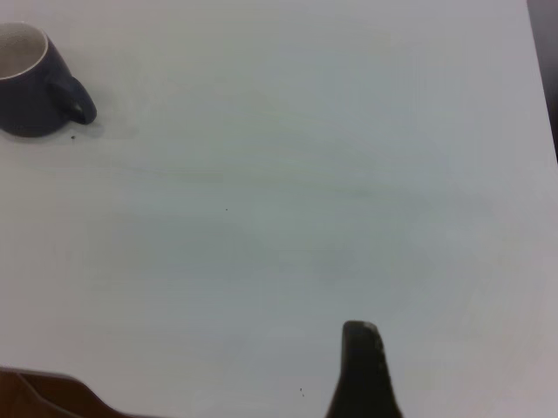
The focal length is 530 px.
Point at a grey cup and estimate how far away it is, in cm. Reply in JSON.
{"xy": [30, 91], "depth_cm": 51.3}
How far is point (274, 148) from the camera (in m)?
0.565
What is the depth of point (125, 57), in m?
0.624
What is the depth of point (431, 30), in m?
0.648
